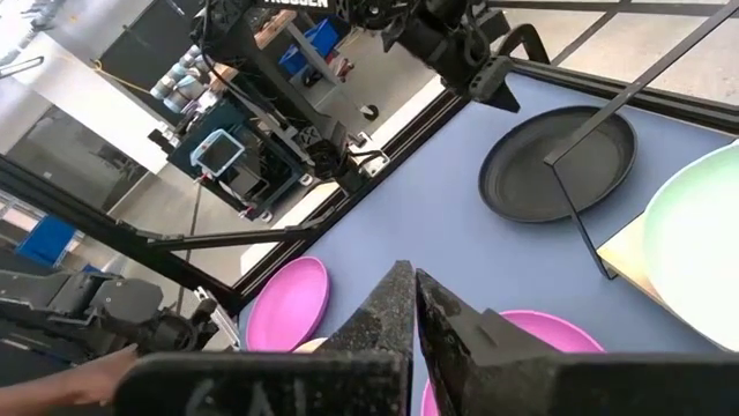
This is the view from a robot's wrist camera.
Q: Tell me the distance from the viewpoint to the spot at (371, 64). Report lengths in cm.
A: 359.3
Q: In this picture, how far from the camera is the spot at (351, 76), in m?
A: 3.733
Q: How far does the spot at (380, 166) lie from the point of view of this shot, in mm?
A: 742
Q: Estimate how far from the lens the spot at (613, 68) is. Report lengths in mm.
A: 1704
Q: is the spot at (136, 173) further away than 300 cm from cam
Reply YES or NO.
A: YES
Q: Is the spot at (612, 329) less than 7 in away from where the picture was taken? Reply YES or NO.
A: NO
